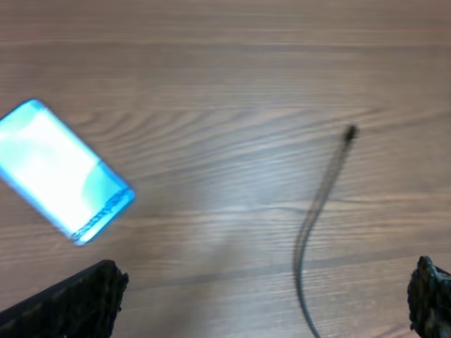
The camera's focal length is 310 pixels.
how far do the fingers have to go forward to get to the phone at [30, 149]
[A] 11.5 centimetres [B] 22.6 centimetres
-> [B] 22.6 centimetres
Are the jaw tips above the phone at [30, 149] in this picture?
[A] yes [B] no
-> [B] no
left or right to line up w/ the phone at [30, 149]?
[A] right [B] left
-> [B] left
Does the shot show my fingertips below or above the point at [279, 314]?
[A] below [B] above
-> [B] above
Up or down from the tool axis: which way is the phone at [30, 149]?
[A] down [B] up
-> [A] down
